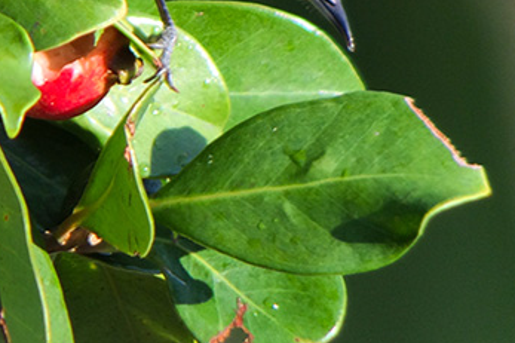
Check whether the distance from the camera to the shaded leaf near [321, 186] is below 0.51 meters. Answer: Yes
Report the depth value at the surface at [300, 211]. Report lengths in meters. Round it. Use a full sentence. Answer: The surface at [300, 211] sits 0.29 meters from the camera.
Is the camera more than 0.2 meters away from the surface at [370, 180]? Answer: Yes
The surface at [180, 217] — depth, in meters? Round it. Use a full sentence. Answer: From where the picture was taken, the surface at [180, 217] is about 0.30 meters away.
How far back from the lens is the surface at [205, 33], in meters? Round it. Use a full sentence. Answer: The range from the camera to the surface at [205, 33] is 0.35 meters.
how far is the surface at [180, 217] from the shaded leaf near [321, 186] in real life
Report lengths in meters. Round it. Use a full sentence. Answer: The shaded leaf near [321, 186] and the surface at [180, 217] sit about 0.03 meters from each other.
